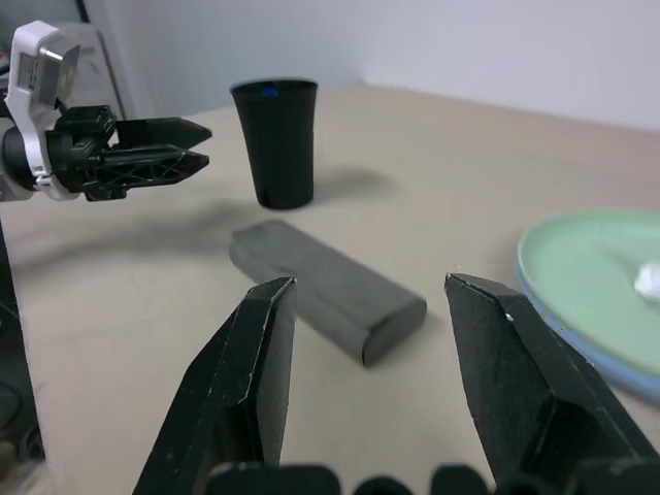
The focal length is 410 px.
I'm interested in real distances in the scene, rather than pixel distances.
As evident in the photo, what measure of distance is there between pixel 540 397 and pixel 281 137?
1.114 ft

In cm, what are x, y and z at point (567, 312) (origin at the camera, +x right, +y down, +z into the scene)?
(14.4, 3.8, 23.9)

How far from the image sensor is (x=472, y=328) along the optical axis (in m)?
0.085

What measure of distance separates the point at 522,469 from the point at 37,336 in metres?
0.300

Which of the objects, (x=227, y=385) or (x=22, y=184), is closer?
(x=227, y=385)

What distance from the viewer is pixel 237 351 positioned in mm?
68

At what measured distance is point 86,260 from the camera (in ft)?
1.125

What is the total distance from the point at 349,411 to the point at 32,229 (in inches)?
14.44

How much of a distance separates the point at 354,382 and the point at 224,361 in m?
0.169

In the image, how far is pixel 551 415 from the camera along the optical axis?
0.197ft

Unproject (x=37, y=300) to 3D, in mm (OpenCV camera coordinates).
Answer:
(-211, 39, 300)

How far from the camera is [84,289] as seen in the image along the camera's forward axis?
310 mm

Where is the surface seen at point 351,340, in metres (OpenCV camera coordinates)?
(0.016, 0.053, 0.233)

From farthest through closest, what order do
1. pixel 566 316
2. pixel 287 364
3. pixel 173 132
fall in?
pixel 173 132, pixel 566 316, pixel 287 364

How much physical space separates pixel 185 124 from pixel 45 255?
0.546 ft

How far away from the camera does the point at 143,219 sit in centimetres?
40.1

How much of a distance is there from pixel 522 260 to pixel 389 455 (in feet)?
0.491

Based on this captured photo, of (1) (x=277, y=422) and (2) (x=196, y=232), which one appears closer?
(1) (x=277, y=422)

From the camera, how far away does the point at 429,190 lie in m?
0.426

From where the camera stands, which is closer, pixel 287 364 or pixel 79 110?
pixel 287 364

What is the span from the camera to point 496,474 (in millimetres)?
73

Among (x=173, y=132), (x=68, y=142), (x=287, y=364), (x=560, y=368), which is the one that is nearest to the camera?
(x=560, y=368)

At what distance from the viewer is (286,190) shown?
15.63 inches
